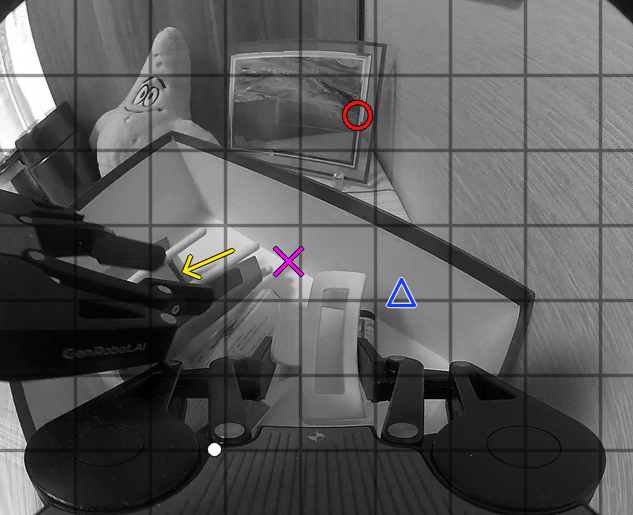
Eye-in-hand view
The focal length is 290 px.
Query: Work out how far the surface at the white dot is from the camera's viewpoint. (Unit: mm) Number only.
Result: 52
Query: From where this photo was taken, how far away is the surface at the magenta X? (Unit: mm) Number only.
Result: 285
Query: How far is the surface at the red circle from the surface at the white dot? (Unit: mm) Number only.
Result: 334
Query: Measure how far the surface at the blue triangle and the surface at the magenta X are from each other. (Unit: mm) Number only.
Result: 125
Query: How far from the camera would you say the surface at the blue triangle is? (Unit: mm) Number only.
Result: 196
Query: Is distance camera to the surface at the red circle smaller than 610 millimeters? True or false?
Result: true
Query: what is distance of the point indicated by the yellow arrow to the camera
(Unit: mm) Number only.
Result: 249
